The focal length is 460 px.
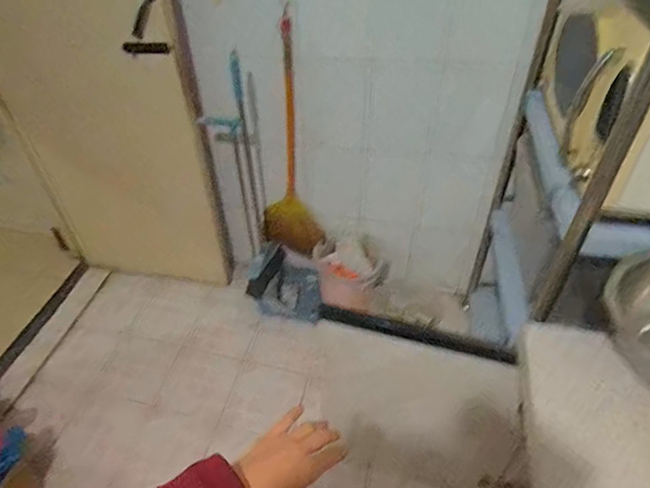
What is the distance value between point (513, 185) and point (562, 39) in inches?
18.26

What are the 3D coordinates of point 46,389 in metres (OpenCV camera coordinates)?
(-1.050, 0.550, 1.634)

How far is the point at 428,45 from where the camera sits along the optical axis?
1468mm

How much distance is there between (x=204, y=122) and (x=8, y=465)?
1131 millimetres

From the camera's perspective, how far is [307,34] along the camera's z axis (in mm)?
1355

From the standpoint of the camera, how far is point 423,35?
57.12 inches

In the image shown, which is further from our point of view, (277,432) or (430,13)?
(430,13)

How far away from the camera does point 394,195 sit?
173.3 cm

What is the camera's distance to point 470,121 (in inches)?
61.82

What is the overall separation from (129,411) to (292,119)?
3.961 feet

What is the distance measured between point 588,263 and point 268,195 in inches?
42.25

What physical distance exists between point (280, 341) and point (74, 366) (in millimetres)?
818

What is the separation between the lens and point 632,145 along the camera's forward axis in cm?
74.6

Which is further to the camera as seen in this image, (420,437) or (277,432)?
(420,437)

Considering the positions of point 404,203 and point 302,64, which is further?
point 404,203

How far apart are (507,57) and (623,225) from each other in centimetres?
79.4

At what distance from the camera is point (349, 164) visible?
1.677 metres

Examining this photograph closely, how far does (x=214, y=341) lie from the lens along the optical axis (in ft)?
6.055

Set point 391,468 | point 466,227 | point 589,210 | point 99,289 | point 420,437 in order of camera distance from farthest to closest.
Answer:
point 99,289 → point 466,227 → point 391,468 → point 420,437 → point 589,210

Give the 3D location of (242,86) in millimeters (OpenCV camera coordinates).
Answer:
(-246, -467, 1335)

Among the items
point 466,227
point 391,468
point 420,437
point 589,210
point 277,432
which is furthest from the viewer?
point 466,227

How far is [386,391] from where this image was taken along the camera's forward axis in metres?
1.076

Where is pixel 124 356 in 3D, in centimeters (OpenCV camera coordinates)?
(-81.7, 45.8, 179.2)
